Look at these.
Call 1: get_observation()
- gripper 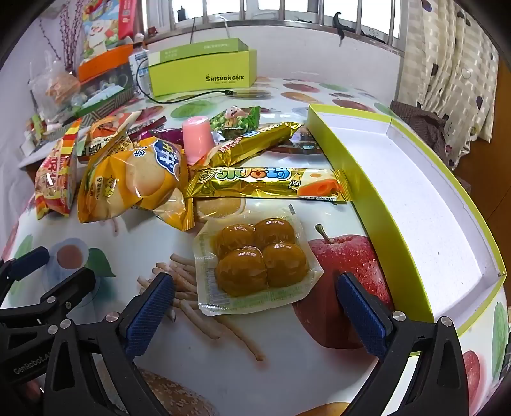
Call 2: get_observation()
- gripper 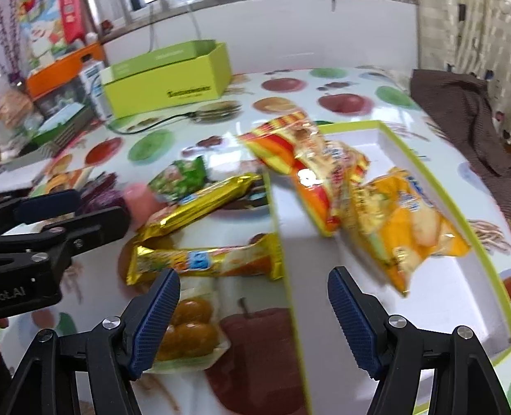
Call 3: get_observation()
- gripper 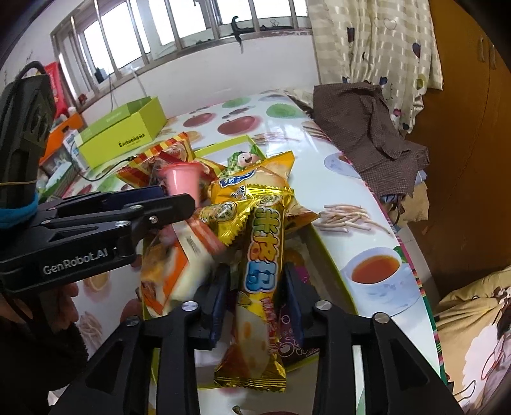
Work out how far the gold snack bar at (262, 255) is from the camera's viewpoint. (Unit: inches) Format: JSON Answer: {"answer_in": 4.2}
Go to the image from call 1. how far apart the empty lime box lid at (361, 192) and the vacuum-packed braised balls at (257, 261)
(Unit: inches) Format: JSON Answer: {"answer_in": 3.8}
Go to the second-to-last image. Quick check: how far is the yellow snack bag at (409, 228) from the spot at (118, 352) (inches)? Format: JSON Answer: {"answer_in": 6.4}
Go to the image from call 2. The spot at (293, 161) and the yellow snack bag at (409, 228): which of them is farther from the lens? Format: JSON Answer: {"answer": "spot at (293, 161)"}
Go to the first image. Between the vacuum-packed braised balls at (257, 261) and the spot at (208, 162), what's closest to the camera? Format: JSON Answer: {"answer": "vacuum-packed braised balls at (257, 261)"}
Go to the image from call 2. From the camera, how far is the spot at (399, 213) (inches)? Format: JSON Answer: {"answer_in": 5.6}
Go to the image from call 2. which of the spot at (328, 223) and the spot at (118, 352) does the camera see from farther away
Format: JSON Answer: {"answer": "spot at (328, 223)"}
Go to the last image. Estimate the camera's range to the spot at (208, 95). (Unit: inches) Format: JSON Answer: {"answer_in": 24.3}
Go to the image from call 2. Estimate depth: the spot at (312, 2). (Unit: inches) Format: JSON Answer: {"answer_in": 20.1}
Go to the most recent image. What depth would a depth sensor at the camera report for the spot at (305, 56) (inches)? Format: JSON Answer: {"answer_in": 20.3}
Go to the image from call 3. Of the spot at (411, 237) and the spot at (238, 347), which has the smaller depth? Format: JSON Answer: {"answer": "spot at (238, 347)"}
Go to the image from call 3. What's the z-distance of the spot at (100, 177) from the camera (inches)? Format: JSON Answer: {"answer_in": 15.2}
